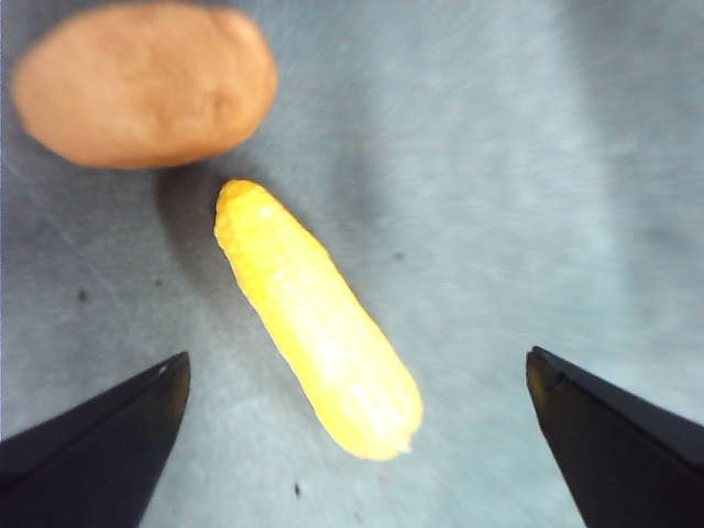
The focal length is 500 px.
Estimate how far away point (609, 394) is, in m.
0.103
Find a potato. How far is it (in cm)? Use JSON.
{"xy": [142, 84], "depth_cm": 17.2}
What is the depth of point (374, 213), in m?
0.264
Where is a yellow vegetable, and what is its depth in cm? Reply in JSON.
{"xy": [314, 315], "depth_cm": 20.2}
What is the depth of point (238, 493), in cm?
22.0
